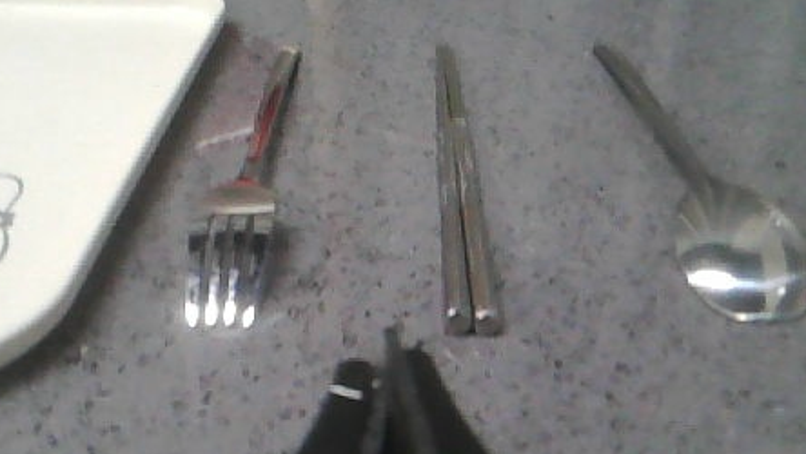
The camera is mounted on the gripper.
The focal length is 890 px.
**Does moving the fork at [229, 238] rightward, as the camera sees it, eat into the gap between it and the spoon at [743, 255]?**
yes

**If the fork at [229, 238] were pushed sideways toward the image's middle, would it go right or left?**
right

